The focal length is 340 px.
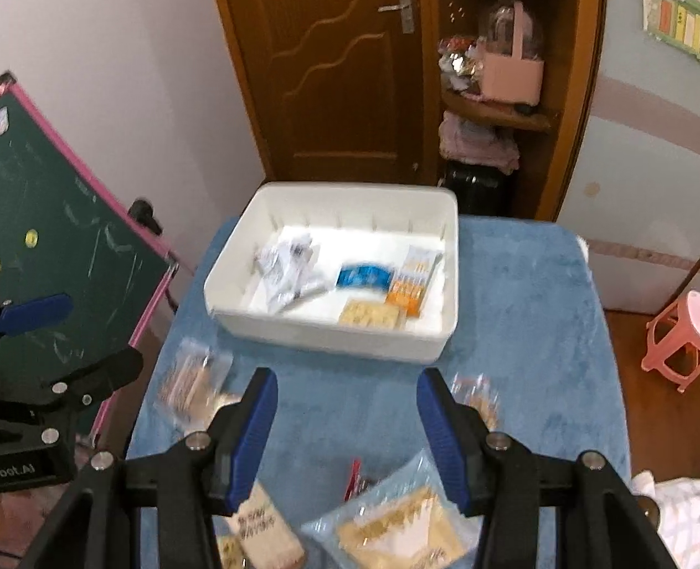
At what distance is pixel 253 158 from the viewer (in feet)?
5.350

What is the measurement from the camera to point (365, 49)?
1.158 metres

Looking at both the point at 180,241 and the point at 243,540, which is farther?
the point at 180,241

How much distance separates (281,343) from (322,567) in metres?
0.290

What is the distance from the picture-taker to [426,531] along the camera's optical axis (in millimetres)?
259

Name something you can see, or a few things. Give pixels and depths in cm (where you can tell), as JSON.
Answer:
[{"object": "tray", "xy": [329, 338], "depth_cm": 39.3}, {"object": "pink stool", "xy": [689, 332]}, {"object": "yellow pack", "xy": [401, 532], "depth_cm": 26.0}, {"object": "blue cloth", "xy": [523, 349], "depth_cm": 40.0}, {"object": "beige pack", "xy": [266, 537], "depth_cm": 27.7}]

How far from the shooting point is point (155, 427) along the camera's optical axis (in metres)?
0.384

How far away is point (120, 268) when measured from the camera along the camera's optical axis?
638 millimetres

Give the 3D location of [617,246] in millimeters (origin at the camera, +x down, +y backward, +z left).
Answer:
(-131, -879, -903)

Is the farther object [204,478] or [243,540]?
[243,540]

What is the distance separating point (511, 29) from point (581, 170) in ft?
1.400

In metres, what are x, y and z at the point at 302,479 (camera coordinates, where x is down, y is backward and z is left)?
(0.220, -0.336, 0.053)

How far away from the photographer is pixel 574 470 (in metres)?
0.061

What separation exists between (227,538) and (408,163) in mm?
1623

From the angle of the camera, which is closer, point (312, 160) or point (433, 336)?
point (433, 336)

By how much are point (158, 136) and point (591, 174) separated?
1.378m

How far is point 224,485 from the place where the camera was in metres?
0.063

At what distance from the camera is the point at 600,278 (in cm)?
101.1
